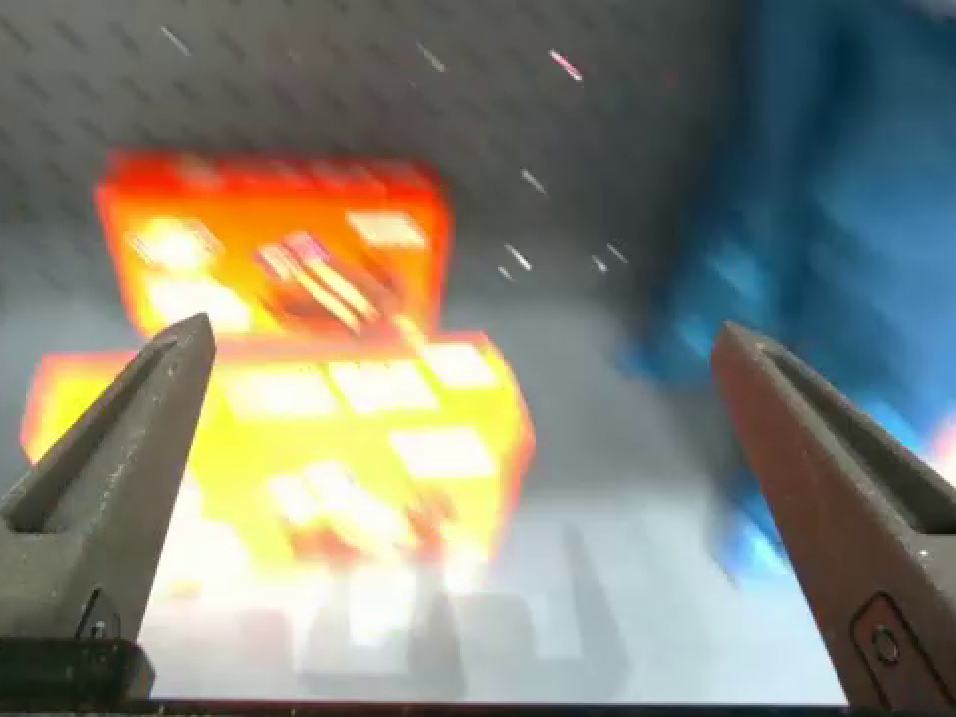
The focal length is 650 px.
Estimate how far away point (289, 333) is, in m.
0.426
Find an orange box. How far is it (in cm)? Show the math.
Position in the image: (297, 247)
Opposite edges: (269, 335), (275, 160)
Span in pixels = √((275 − 269)² + (335 − 160)²) = 175 px
Real span ≈ 10.9 cm
Distance from the camera = focal length × real span / span in pixels = 650 × 10.9 / 175 = 40.5 cm
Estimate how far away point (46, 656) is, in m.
0.060
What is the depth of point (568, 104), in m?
0.390
